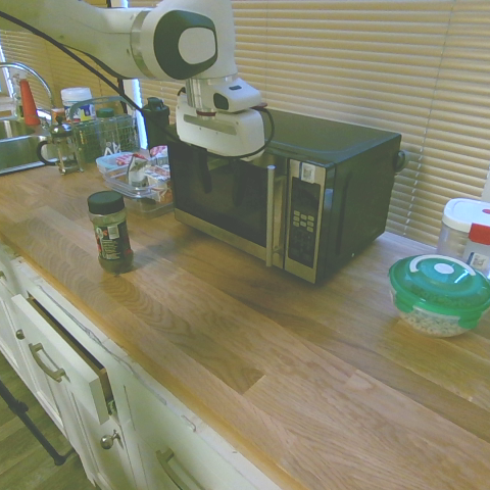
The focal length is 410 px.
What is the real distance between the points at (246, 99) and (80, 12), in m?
0.245
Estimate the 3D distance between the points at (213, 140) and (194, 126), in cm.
5.4
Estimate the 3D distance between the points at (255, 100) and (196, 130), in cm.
14.0
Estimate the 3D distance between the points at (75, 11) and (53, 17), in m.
0.036
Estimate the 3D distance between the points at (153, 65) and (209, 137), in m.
0.173
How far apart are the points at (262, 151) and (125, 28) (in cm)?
25.8
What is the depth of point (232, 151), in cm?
66.9
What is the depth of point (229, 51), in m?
0.617
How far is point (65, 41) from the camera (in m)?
0.535
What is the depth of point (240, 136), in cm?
63.9
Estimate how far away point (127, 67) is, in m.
0.581
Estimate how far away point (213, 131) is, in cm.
68.3
